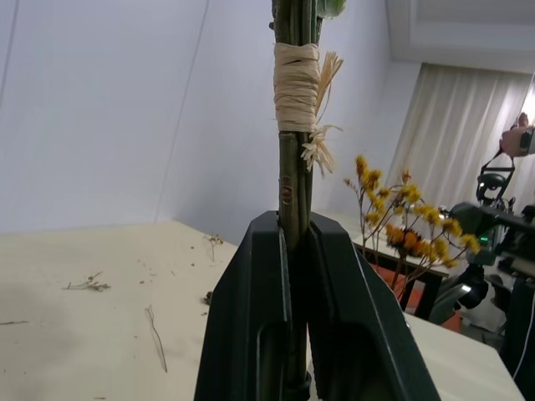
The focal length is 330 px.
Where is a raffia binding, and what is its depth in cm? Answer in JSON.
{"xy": [298, 88], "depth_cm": 8.4}
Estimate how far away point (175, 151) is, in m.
0.770
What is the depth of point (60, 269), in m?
0.408
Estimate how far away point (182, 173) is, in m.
0.808
